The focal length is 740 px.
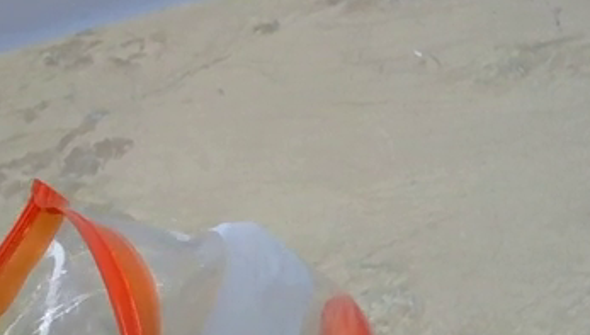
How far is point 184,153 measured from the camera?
0.548 metres

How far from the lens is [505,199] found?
1.461 feet

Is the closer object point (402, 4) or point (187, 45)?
point (402, 4)

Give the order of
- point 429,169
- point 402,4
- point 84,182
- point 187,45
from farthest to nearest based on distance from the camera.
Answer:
point 187,45 > point 402,4 > point 84,182 > point 429,169

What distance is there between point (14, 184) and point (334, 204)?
271mm

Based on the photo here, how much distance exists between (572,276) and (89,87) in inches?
16.64

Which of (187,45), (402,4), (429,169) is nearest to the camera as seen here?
(429,169)

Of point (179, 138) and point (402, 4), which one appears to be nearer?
point (179, 138)

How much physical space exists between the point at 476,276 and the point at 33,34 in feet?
1.718

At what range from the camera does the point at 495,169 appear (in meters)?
0.464

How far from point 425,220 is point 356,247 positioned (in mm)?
43

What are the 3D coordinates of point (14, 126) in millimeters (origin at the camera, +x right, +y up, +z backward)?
(-251, 38, -636)

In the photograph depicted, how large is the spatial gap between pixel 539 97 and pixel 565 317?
16.0 cm

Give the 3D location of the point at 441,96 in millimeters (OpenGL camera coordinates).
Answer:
(92, 45, -520)

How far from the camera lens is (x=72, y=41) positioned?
2.325ft

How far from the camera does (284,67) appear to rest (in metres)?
0.586

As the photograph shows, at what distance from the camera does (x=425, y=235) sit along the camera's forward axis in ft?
1.449

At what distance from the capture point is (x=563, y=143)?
1.527 ft

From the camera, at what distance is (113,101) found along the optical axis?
0.621m

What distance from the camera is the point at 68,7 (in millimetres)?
725

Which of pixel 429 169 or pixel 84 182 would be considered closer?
pixel 429 169

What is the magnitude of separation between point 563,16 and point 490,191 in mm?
159

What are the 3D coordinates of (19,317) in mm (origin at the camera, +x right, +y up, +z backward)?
(-81, -44, -204)
